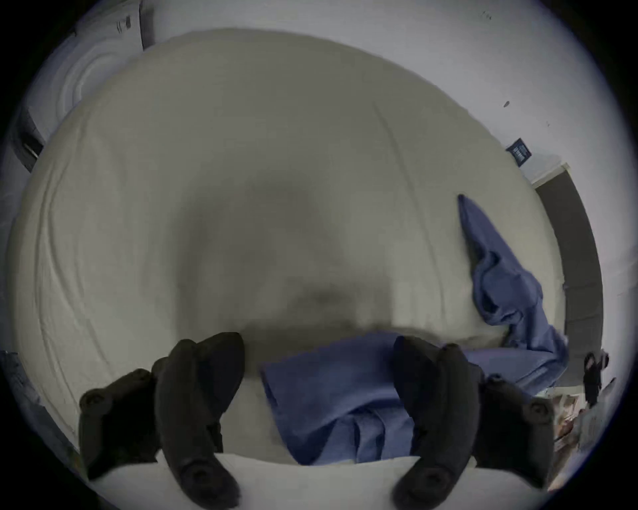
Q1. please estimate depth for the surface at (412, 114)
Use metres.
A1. 0.196

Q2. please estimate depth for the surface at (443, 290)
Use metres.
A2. 0.126

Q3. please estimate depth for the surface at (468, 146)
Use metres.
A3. 0.239

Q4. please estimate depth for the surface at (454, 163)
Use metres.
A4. 0.189

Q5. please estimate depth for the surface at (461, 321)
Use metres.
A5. 0.125

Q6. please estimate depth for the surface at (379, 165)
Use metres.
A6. 0.140

